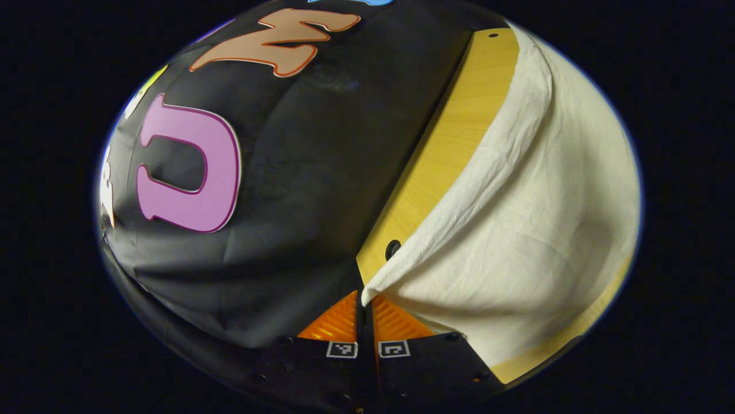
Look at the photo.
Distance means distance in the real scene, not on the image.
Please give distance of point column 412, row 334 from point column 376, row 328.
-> 1.9 centimetres.
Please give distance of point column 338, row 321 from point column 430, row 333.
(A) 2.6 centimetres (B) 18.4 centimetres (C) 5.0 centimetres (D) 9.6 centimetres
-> C
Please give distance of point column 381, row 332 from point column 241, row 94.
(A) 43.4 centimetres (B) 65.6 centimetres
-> A
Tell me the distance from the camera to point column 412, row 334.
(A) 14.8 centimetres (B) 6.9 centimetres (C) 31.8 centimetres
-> B
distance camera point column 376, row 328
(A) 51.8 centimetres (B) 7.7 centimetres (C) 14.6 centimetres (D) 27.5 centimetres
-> B
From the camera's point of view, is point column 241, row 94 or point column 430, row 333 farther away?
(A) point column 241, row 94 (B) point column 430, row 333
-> A
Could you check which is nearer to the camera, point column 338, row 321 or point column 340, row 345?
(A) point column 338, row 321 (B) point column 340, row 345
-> B
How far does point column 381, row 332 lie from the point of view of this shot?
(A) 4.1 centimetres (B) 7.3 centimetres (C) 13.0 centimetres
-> B
